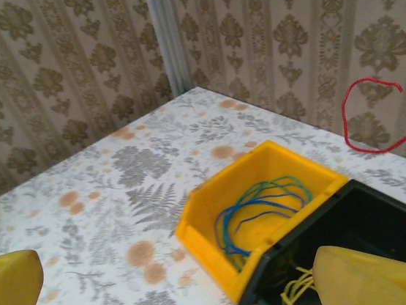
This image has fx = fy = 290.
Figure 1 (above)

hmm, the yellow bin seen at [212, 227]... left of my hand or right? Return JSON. {"estimate": "right"}
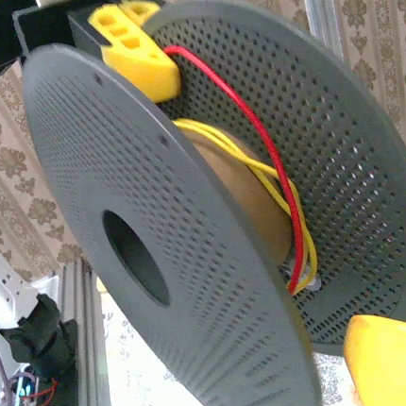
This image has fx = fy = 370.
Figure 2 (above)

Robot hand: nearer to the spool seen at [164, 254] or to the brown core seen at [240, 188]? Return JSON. {"estimate": "spool"}
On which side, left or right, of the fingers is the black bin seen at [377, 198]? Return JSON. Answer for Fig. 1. {"estimate": "right"}
